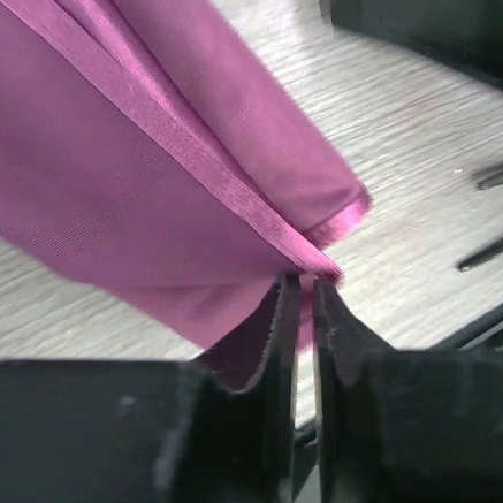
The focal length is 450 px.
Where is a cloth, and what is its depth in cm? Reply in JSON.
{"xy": [122, 141], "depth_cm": 12.0}
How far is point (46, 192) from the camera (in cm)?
12.2
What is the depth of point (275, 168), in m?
0.156
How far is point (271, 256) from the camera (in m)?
0.139
